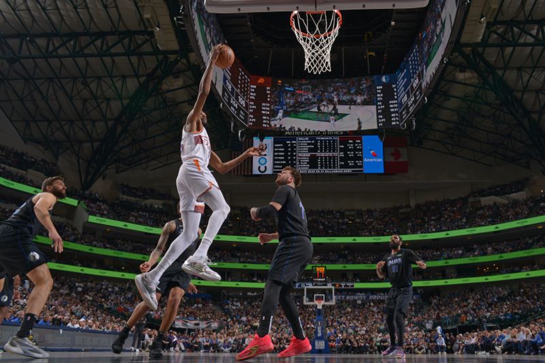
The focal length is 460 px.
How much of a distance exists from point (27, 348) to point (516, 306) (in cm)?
3068

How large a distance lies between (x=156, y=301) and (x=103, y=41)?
20764 mm

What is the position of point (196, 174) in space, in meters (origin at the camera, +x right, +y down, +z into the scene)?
(-0.89, -0.08, 5.38)

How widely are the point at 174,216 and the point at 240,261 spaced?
7732 mm

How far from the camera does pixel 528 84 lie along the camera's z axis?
2625 centimetres

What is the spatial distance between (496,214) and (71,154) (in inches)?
1333

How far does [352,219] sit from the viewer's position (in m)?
41.1

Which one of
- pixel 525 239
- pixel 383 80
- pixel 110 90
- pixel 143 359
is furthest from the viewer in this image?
pixel 525 239

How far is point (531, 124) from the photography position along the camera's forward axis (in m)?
28.2

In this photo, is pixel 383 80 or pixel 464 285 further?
pixel 464 285

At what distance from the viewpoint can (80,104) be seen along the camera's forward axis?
1197 inches

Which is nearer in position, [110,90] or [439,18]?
[439,18]

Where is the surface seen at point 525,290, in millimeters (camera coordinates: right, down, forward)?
(17198, 7407, 31062)

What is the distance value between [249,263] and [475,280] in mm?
17077

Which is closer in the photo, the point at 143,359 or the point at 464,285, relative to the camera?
the point at 143,359

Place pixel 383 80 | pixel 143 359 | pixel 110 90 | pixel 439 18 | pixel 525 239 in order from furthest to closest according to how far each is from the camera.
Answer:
pixel 525 239, pixel 110 90, pixel 383 80, pixel 439 18, pixel 143 359

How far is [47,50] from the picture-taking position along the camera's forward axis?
923 inches

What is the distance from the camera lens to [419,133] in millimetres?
34688

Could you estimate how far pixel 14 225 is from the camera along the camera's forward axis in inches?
218

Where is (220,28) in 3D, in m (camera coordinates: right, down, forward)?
(-2.66, -7.83, 23.36)

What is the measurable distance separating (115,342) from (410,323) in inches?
1094

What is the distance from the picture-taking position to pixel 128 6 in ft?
70.1

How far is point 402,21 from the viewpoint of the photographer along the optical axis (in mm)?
24469
